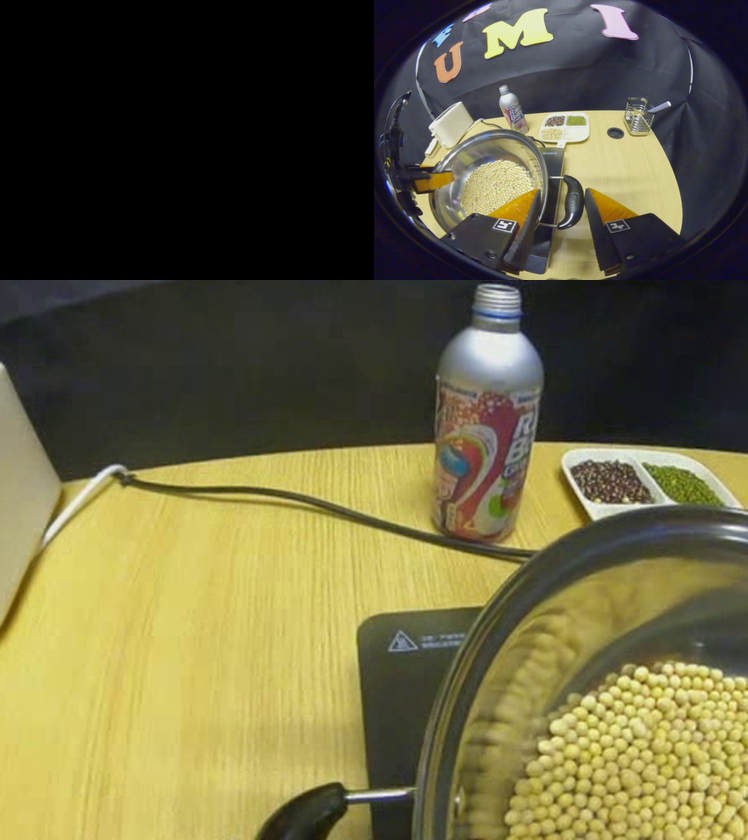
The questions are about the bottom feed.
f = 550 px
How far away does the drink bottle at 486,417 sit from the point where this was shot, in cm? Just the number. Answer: 30.0
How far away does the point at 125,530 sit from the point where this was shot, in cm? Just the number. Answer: 40.4
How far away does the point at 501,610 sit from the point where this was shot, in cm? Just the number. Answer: 15.3
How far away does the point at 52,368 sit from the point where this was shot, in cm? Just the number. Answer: 44.2
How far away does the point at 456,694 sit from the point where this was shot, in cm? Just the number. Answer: 13.6
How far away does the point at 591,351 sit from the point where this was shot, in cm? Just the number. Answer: 52.5
